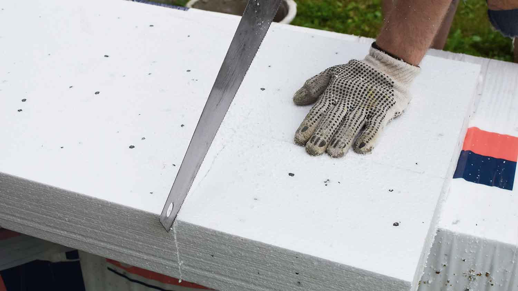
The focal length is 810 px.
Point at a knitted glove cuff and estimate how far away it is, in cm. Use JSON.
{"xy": [392, 68], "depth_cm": 121.9}
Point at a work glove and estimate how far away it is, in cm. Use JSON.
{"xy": [353, 103], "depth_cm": 119.8}
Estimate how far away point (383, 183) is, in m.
1.109
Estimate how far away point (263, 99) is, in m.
1.245
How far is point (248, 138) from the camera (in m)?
1.177
